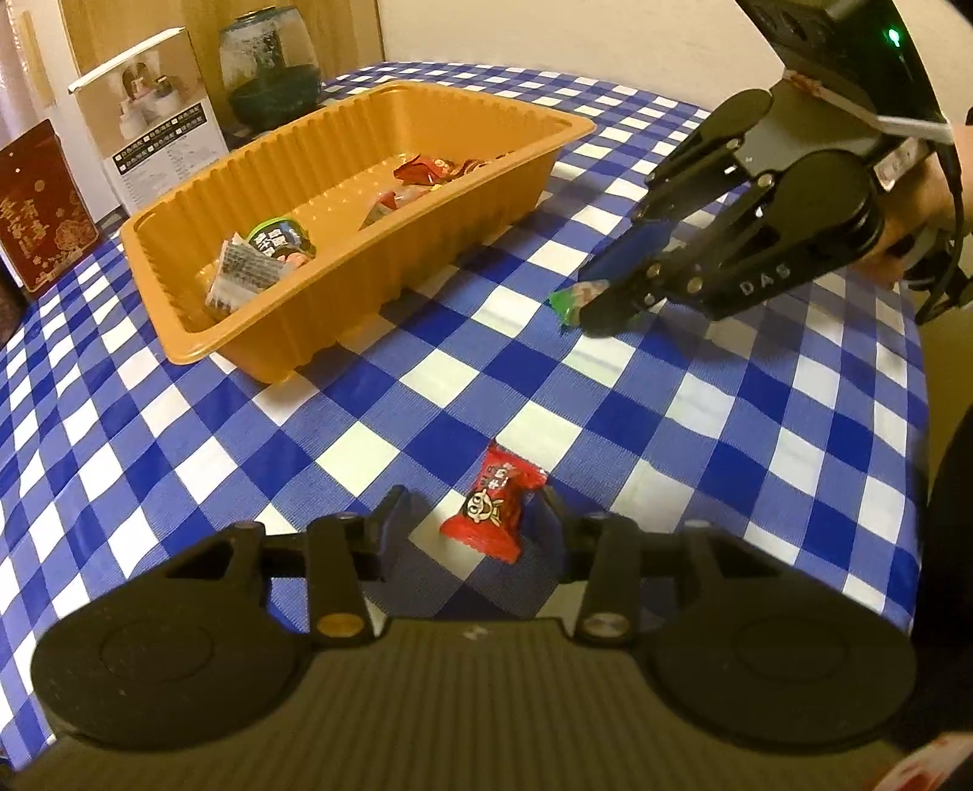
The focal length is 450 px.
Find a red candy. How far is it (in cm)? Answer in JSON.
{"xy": [488, 520], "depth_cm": 15.1}
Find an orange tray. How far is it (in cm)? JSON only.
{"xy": [319, 171], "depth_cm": 32.9}
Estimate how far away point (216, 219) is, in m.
0.29
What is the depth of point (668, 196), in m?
0.20
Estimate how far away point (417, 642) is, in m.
0.06
